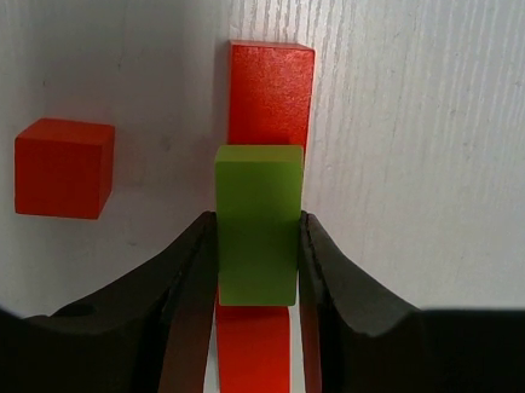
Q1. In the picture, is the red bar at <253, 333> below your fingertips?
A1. Yes.

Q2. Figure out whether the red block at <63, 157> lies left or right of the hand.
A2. Left.

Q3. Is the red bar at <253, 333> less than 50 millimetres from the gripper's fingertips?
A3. Yes.

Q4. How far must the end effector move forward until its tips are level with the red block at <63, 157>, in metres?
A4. About 0.011 metres.

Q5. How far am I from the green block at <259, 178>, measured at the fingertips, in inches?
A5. About 0.8 inches.

